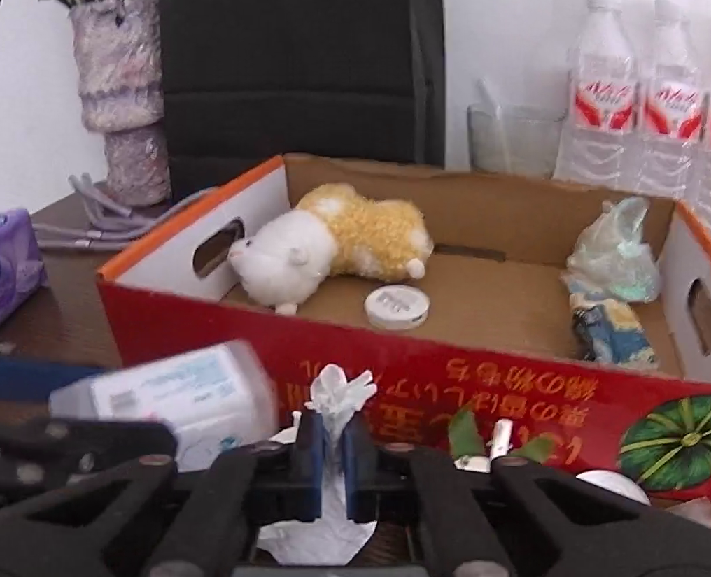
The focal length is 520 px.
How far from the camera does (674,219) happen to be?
0.332m

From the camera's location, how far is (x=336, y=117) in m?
0.407

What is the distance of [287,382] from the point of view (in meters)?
0.226

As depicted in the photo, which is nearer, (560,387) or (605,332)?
(560,387)

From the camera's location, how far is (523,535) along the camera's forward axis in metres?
0.071

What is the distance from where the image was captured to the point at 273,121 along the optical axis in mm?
432

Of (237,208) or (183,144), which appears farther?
(183,144)

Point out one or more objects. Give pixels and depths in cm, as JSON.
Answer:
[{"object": "red box", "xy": [540, 404], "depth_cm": 18.9}]

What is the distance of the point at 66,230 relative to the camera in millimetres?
468

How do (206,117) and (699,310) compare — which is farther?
(206,117)

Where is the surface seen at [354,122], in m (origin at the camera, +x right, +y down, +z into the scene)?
(0.000, -0.133, 0.404)

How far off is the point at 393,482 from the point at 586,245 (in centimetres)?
28.2

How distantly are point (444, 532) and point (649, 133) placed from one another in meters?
0.413

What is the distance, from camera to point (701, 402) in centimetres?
16.5

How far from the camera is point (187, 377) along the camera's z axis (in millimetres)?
186

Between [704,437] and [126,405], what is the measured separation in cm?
22.5

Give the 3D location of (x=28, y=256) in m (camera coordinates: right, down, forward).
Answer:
(-0.265, -0.028, 0.364)

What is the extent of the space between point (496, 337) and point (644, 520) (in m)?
0.253
